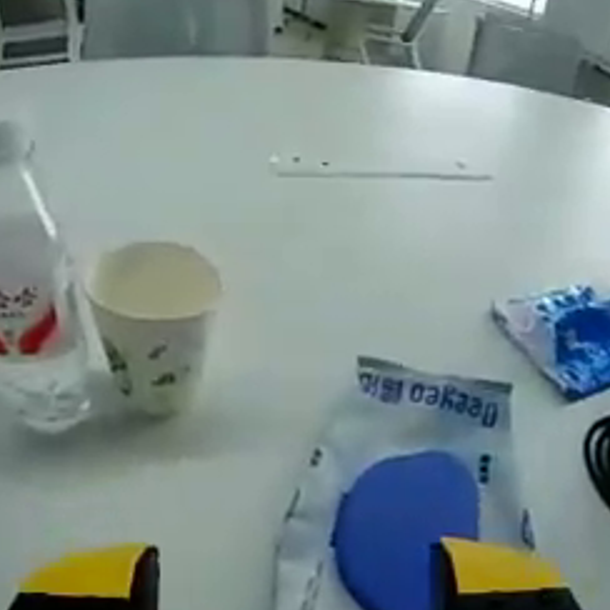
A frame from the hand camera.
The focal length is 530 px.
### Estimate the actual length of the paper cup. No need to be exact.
roughly 91 mm

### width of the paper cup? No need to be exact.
roughly 57 mm

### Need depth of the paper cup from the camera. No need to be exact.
roughly 290 mm

